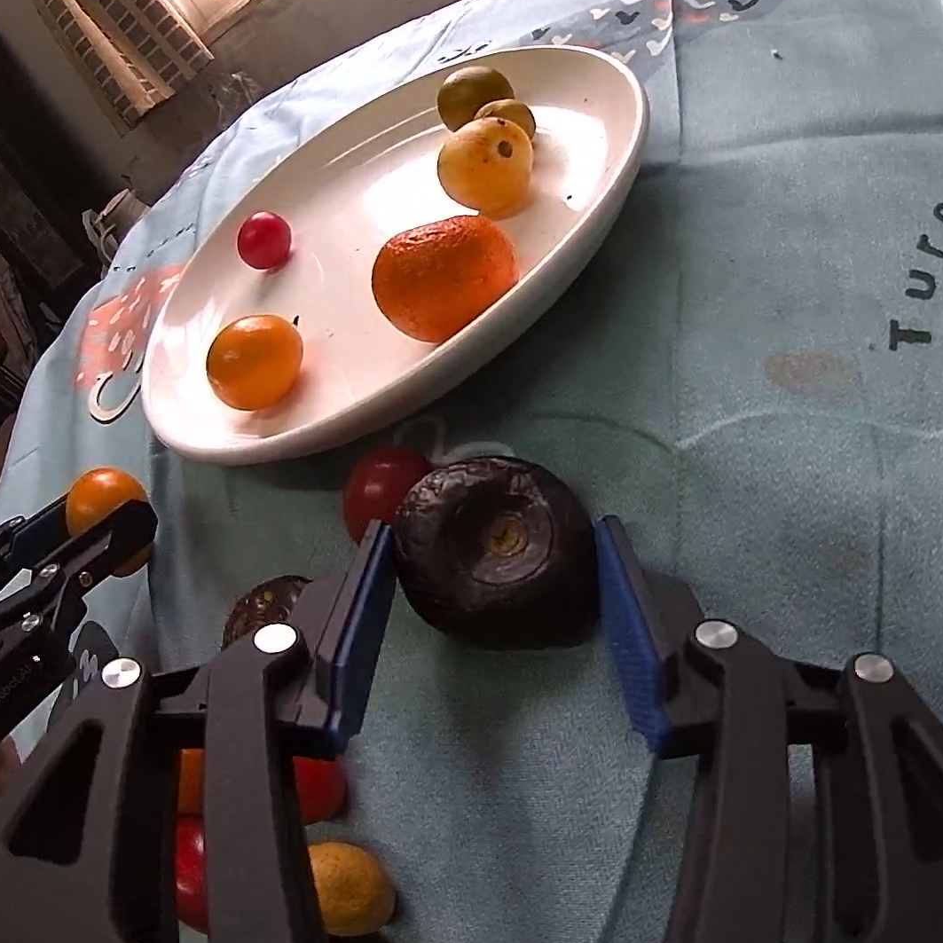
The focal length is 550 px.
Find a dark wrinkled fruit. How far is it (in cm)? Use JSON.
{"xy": [493, 539], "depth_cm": 11.3}
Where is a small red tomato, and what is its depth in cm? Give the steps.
Location: (389, 472)
Opposite edges: (346, 526), (408, 449)
Apparent size = √((408 − 346)² + (526 − 449)²) = 99 px
Real size ≈ 2.6 cm
Depth = focal length × real size / apparent size = 550 × 2.6 / 99 = 14.4 cm
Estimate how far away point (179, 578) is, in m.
0.179
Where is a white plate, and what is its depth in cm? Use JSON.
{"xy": [360, 184], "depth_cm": 28.6}
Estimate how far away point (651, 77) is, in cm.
22.1
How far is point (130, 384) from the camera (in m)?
0.294
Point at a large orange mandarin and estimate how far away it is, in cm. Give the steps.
Location: (439, 275)
Opposite edges: (386, 316), (497, 225)
Apparent size = √((497 − 386)² + (316 − 225)²) = 144 px
Real size ≈ 4.3 cm
Depth = focal length × real size / apparent size = 550 × 4.3 / 144 = 16.4 cm
